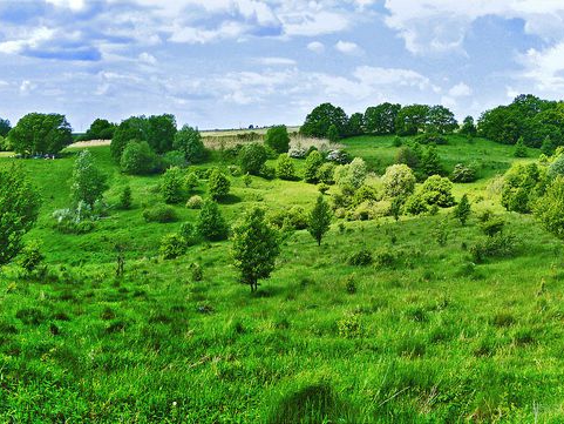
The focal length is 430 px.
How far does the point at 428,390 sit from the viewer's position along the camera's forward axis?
493 centimetres

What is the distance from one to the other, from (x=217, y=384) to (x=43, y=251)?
58.8 meters

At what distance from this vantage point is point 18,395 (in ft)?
12.2

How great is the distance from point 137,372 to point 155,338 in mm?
3556

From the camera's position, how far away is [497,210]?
2335 inches

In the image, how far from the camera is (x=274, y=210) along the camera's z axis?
67803mm

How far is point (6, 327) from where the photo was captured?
26.4 feet

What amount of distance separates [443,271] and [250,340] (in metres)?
19.3

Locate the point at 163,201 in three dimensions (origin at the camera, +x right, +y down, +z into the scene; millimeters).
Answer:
(-21076, -1862, 76826)

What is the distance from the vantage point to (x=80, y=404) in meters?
3.74

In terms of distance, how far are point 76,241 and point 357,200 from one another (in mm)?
44996

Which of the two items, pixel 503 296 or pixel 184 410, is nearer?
pixel 184 410

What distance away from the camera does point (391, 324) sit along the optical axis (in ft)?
37.1

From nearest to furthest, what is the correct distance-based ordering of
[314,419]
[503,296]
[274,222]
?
[314,419] < [503,296] < [274,222]

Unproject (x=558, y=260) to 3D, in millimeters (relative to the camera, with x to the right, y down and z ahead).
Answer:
(16322, 2842, 25903)

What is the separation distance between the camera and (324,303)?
55.7 feet

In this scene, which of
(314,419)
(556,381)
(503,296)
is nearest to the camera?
(314,419)

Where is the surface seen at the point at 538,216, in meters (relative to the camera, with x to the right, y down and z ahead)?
(15.54, 0.29, 26.56)

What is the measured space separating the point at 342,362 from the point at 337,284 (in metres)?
15.6

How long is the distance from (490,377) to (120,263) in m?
29.5

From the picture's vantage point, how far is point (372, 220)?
201ft

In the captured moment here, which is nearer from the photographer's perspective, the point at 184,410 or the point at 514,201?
the point at 184,410

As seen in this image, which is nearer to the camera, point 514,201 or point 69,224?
point 514,201
